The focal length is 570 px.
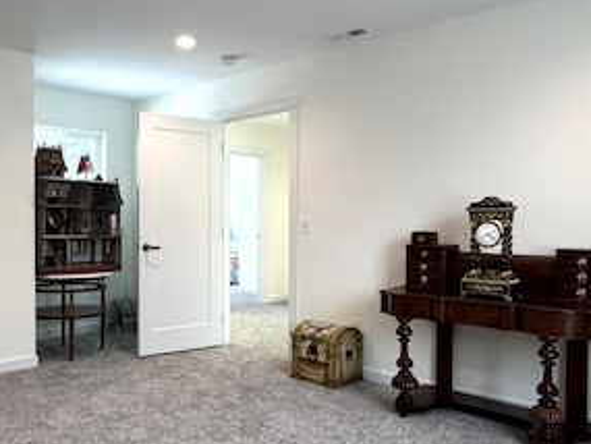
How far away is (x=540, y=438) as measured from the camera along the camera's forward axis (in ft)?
9.87

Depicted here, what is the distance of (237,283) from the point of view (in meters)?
8.94

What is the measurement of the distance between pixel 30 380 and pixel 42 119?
267cm

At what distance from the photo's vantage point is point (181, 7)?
11.2ft

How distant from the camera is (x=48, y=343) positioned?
202 inches

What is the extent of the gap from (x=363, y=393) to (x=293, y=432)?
94 cm

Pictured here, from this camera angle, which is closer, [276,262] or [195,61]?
[195,61]

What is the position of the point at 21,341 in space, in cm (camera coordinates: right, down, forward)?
(-216, 94, 420)

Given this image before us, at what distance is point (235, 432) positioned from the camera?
308cm

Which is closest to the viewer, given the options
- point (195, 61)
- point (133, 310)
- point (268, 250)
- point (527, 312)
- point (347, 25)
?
point (527, 312)

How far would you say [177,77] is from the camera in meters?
5.15

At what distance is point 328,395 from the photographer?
3.86 m

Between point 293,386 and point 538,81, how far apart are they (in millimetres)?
2502

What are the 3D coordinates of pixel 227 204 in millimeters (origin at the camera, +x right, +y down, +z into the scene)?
(-676, -163, 5291)

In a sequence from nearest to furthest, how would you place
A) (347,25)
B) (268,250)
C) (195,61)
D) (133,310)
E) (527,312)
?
(527,312), (347,25), (195,61), (133,310), (268,250)

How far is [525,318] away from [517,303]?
0.38 ft

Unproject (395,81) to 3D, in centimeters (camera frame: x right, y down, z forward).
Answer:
(68, -100, 417)

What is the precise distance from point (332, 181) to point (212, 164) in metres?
1.25

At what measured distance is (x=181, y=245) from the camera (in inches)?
194

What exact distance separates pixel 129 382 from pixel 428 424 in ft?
6.61

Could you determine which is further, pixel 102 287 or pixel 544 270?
pixel 102 287

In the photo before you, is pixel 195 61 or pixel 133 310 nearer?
pixel 195 61

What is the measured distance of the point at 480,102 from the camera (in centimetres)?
378
